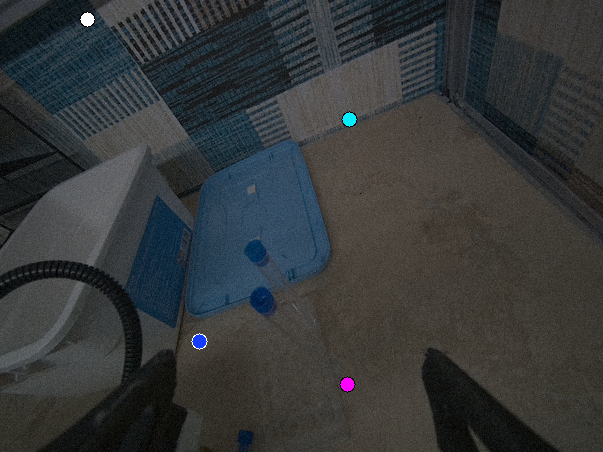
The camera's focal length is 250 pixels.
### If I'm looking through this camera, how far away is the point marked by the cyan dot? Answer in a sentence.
The point marked by the cyan dot sits about 22.7 in away.

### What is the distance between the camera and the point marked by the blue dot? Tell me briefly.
Maybe 14.7 in.

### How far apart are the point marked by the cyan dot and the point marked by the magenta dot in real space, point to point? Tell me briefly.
approx 19.4 in

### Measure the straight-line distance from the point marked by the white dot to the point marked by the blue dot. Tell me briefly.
About 20.4 in.

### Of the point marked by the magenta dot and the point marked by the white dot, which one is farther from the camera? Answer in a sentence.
The farther one is the point marked by the white dot.

